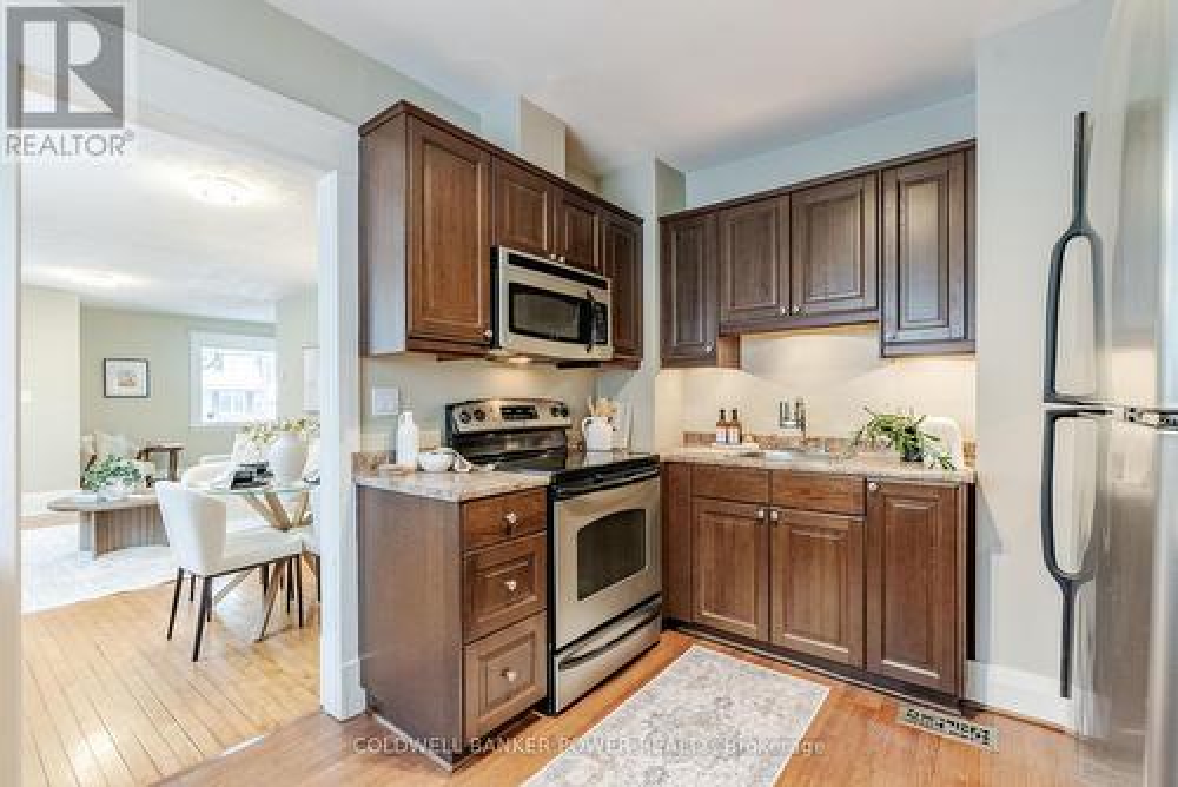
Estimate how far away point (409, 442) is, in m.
2.234
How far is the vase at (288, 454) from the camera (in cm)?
328.5
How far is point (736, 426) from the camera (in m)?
3.149
